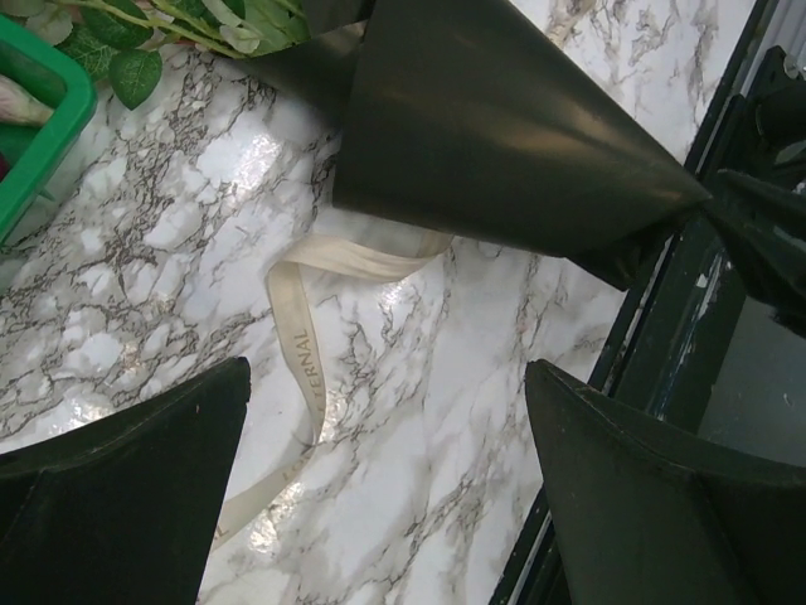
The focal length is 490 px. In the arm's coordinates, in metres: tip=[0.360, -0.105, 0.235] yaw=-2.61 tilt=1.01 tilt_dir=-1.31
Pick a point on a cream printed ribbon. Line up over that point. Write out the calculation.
Cream printed ribbon: pixel (325, 252)
Going straight down, the gripper lands at: (277, 358)
Offset right in the picture ≈ 0.028 m
Offset up in the picture ≈ 0.073 m
Picture right, in the arm's axes = (cos(yaw), sin(yaw)) = (cos(-2.61), sin(-2.61)) = (-0.862, -0.507)
Picture up, in the arm's axes = (-sin(yaw), cos(yaw)) = (0.507, -0.862)
Move = offset right × picture right + offset up × picture up = 0.028 × (-0.862, -0.507) + 0.073 × (0.507, -0.862) = (0.013, -0.077) m
New position = tip + move = (0.360, -0.105) + (0.013, -0.077) = (0.373, -0.182) m
Distance to move = √(0.013² + (-0.077)²) = 0.078 m
Lined up already (within 0.02 m)? 0.078 ≥ 0.02, so no
